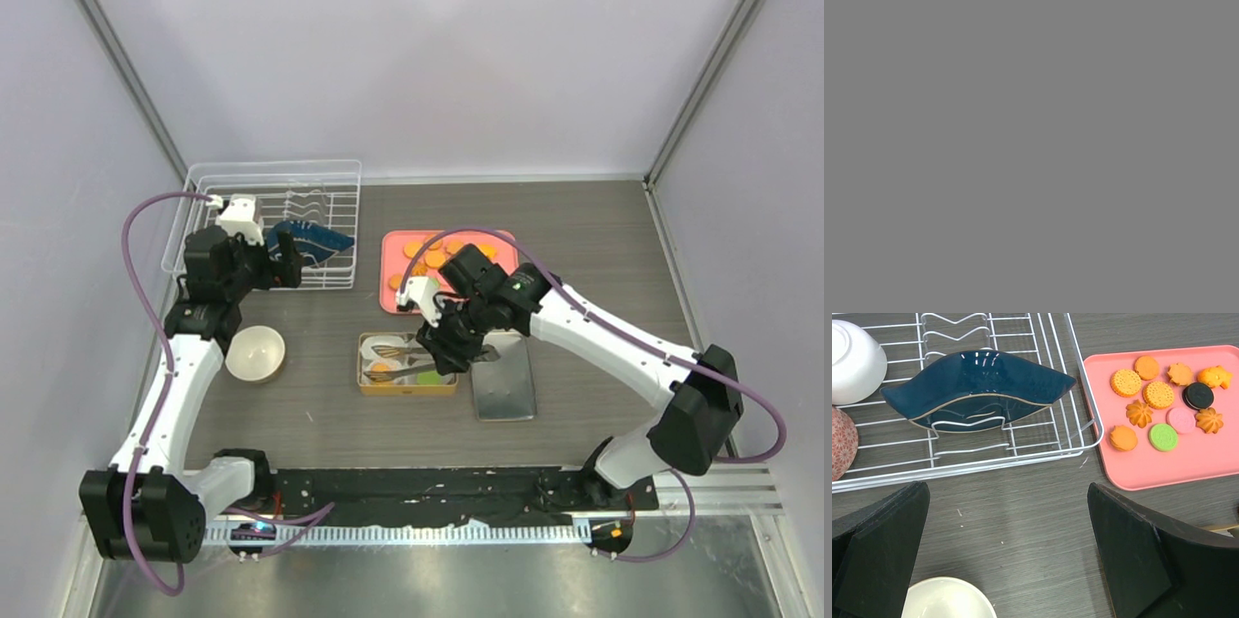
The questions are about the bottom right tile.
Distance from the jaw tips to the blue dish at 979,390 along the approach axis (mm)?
136 mm
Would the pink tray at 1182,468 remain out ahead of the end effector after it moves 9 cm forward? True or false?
true
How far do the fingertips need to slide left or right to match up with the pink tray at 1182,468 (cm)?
right: 25.6 cm
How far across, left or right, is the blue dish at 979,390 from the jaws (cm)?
left: 2.9 cm
